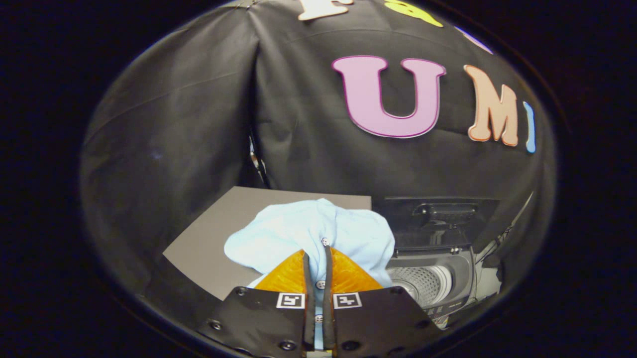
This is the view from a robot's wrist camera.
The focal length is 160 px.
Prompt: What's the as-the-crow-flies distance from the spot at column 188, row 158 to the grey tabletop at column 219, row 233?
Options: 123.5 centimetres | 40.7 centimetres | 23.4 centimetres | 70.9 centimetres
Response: 23.4 centimetres

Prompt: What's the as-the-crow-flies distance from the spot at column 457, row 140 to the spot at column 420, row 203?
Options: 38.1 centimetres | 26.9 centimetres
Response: 26.9 centimetres

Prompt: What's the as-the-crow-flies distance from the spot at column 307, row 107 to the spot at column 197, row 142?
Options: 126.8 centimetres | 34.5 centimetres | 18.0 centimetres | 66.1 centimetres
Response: 34.5 centimetres

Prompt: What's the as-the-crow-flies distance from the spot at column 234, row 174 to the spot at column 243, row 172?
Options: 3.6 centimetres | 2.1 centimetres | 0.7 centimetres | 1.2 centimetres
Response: 3.6 centimetres

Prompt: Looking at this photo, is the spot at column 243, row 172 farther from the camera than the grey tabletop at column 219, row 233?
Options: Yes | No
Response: Yes

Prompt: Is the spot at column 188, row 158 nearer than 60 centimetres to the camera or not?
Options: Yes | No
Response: Yes

